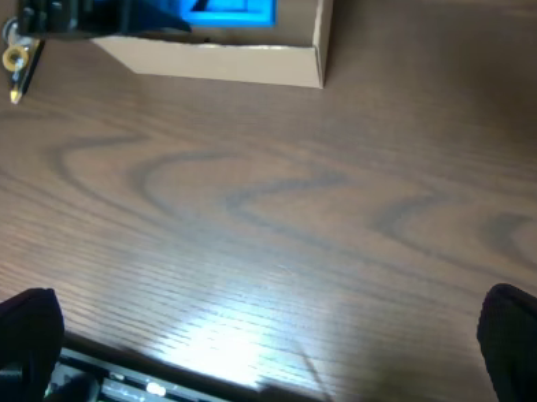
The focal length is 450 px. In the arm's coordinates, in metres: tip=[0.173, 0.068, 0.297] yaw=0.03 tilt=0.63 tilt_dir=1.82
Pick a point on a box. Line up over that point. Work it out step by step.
Box: at (277, 55)
Where the gripper would land: (323, 258)
Error right in the picture ≈ -0.028 m
Error up in the picture ≈ 0.158 m
Picture right, in the arm's axes = (cos(yaw), sin(yaw)) = (cos(0.03), sin(0.03)) = (1.000, 0.030)
Picture up, in the arm's axes = (-sin(yaw), cos(yaw)) = (-0.030, 1.000)
Move = error right * picture right + error up * picture up = -0.028 * (1.000, 0.030) + 0.158 * (-0.030, 1.000) = (-0.033, 0.157) m
Target = tip + move = (0.173, 0.068) + (-0.033, 0.157) = (0.140, 0.225) m
Length of the move = sqrt((-0.033)^2 + 0.157^2) = 0.160 m
Lined up to begin with (within 0.02 m)? 0.160 >= 0.02, so no
